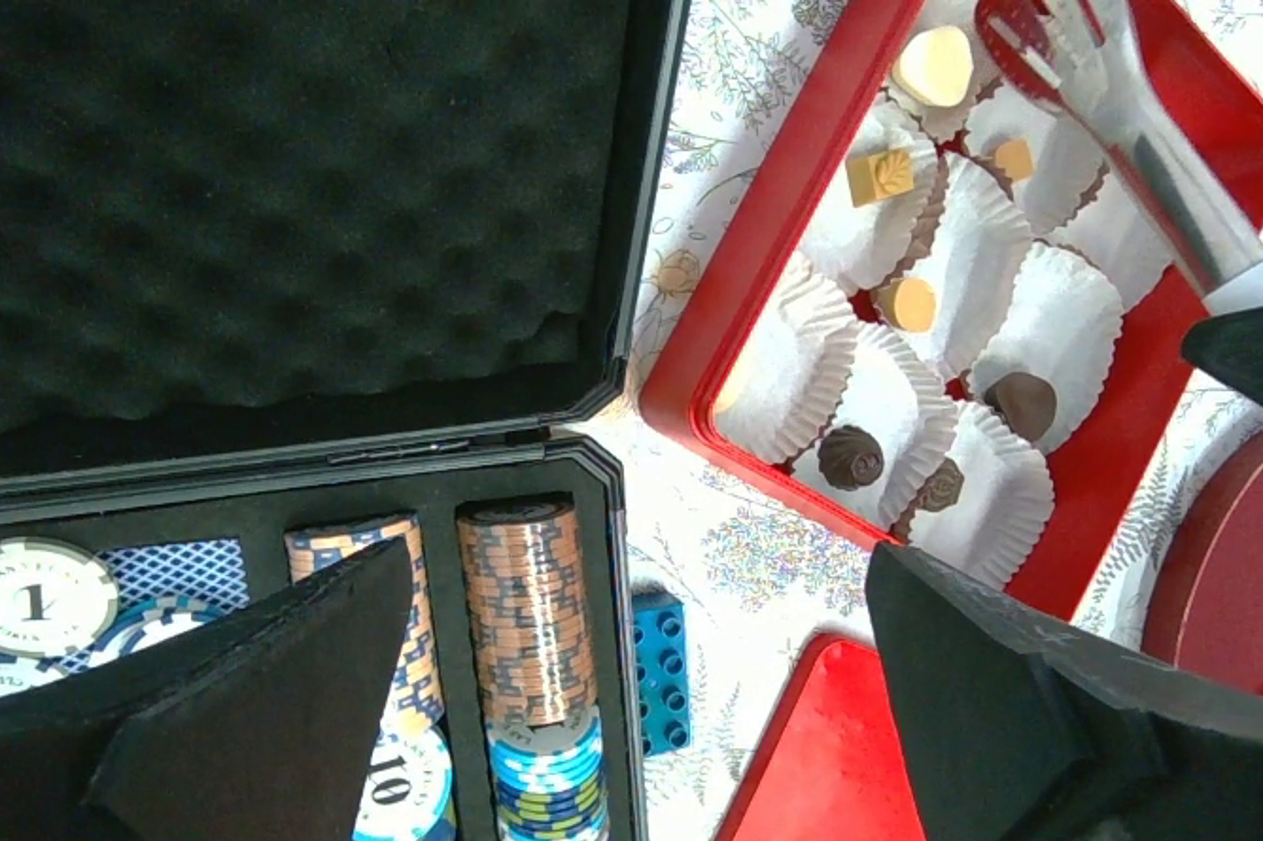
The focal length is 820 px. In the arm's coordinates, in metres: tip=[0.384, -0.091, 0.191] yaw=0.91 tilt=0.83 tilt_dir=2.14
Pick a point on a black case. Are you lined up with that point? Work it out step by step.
Black case: at (244, 227)
Where the gripper would land, going straight down: (509, 482)
Gap right in the image ≈ -0.072 m
Gap up in the image ≈ 0.072 m
Image right, in the arm's axes = (cos(yaw), sin(yaw)) = (cos(0.91), sin(0.91)) = (0.614, 0.790)
Image up, in the arm's axes = (-sin(yaw), cos(yaw)) = (-0.790, 0.614)
Move = gap right · image right + gap up · image up = -0.072 · (0.614, 0.790) + 0.072 · (-0.790, 0.614) = (-0.101, -0.013) m
New position = tip + move = (0.384, -0.091) + (-0.101, -0.013) = (0.283, -0.104) m
Length of the move = √((-0.101)² + (-0.013)²) = 0.102 m
Lined up (within 0.02 m)? 0.102 ≥ 0.02, so no
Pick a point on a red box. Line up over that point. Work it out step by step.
Red box: at (1235, 131)
Where the gripper would land, going straight down: (509, 482)
Gap right in the image ≈ 0.331 m
Gap up in the image ≈ 0.148 m
Image right, in the arm's axes = (cos(yaw), sin(yaw)) = (cos(0.91), sin(0.91)) = (0.614, 0.790)
Image up, in the arm's axes = (-sin(yaw), cos(yaw)) = (-0.790, 0.614)
Move = gap right · image right + gap up · image up = 0.331 · (0.614, 0.790) + 0.148 · (-0.790, 0.614) = (0.086, 0.352) m
New position = tip + move = (0.384, -0.091) + (0.086, 0.352) = (0.470, 0.261) m
Length of the move = √(0.086² + 0.352²) = 0.362 m
Lined up already (within 0.02 m)? 0.362 ≥ 0.02, so no
